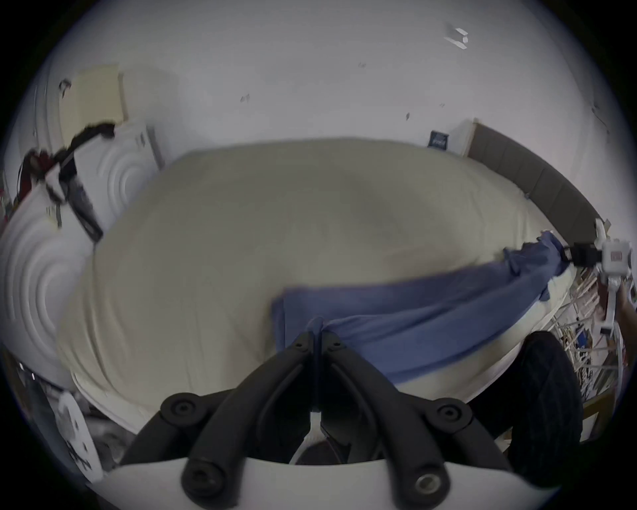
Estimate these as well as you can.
At what distance from the camera does point (426, 141) appear?
[a] 226.3 cm [b] 103.0 cm
b

At what distance from the camera does point (366, 115) appear?
[a] 89.2 cm [b] 564.7 cm [c] 305.3 cm [d] 165.0 cm
a

At what distance from the camera does point (208, 323) appear?
[a] 5.4 cm [b] 2.6 cm [c] 11.0 cm [d] 22.4 cm
d

At what distance from the camera does point (429, 227) appear?
[a] 37.6 cm [b] 9.2 cm [c] 76.2 cm [d] 18.6 cm
a

At what distance from the camera does point (233, 275) appear?
[a] 15.8 cm [b] 28.1 cm
b

